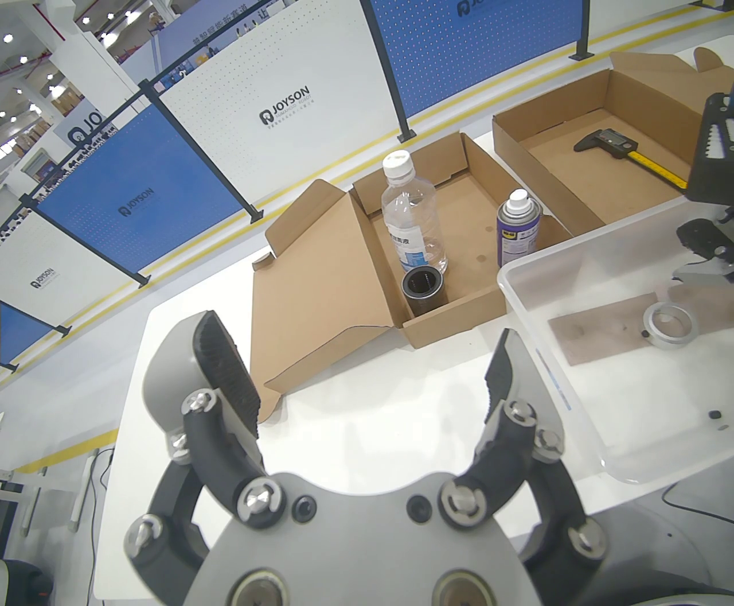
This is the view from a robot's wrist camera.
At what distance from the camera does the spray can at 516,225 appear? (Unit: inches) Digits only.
11.5
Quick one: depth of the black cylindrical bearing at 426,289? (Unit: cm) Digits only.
34.7
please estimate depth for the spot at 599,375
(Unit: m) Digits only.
0.273
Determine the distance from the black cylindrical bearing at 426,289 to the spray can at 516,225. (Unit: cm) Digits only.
12.1
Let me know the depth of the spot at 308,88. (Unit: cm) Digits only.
187.1
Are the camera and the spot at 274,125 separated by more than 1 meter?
yes
